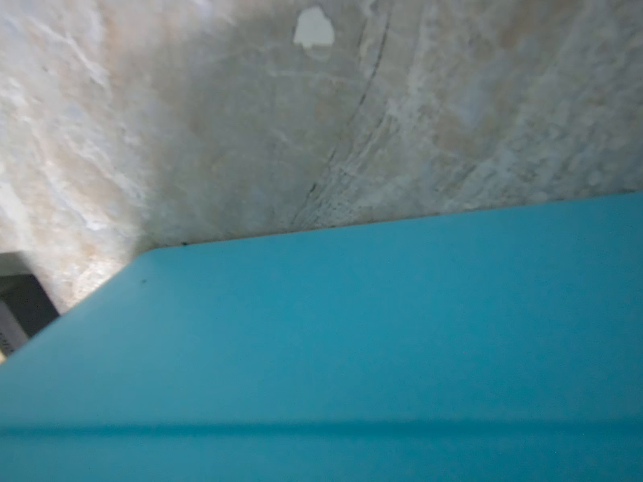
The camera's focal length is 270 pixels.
What's the camera depth reading for pixel [325, 193]? [cm] approximately 7.3 cm
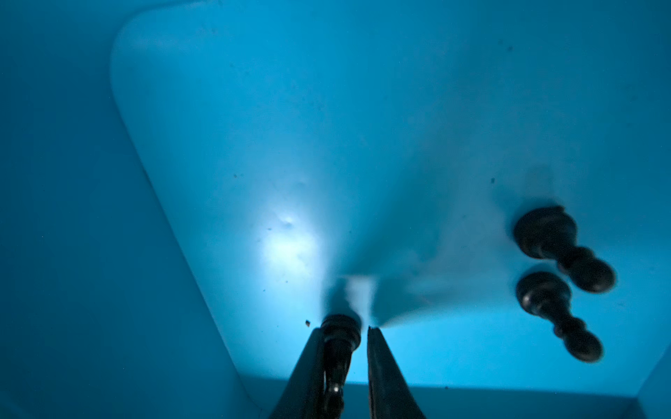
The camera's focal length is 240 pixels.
What's the camera depth reading for pixel [293, 284]? [cm] approximately 9.5 cm
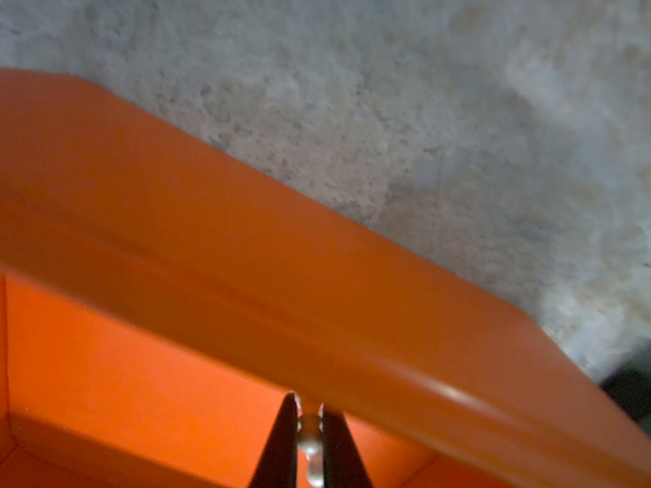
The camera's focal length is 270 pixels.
What's the camera depth reading for pixel [162, 23]? [cm] approximately 6.5 cm
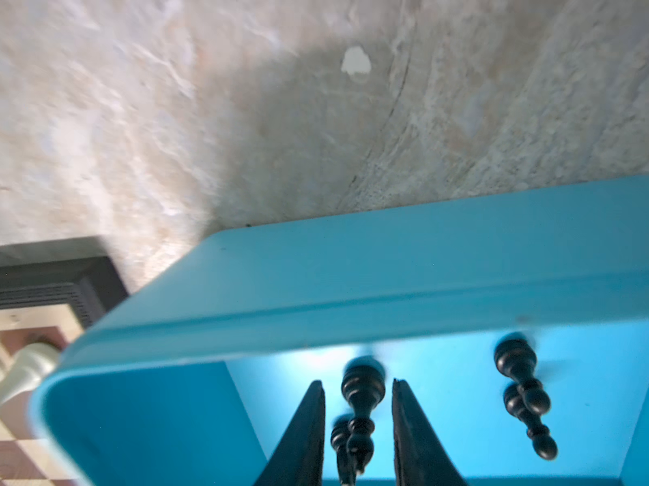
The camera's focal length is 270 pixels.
What's the camera depth reading for pixel [587, 101]? [cm] approximately 7.2 cm
